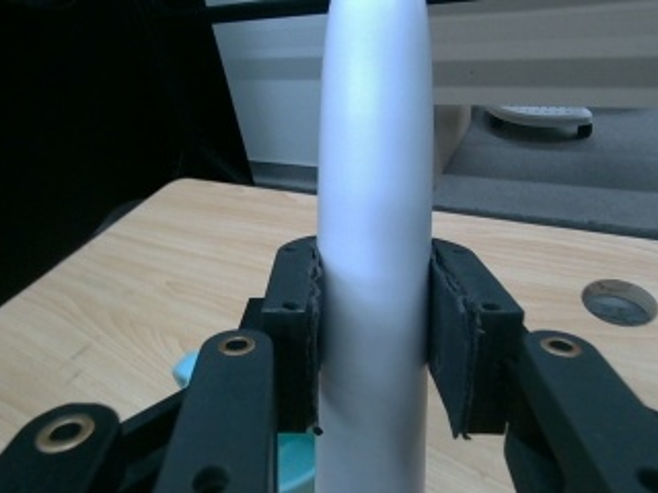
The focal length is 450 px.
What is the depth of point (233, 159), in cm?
163.1
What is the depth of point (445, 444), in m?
0.27
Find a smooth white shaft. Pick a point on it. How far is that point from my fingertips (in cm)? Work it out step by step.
Where the fingertips would meet: pixel (367, 272), depth ≈ 11.2 cm
Smooth white shaft: pixel (377, 79), depth ≈ 8.6 cm
Forward = object depth - fingertip depth = 8.6 - 11.2 = -2.6 cm
Right of the fingertips ≈ 0.0 cm
Down from the fingertips ≈ -3.9 cm
Total distance = sqrt(forward^2 + right^2 + down^2) = sqrt((-2.6)^2 + 0.0^2 + (-3.9)^2) = 4.7 cm
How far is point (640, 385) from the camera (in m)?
0.28
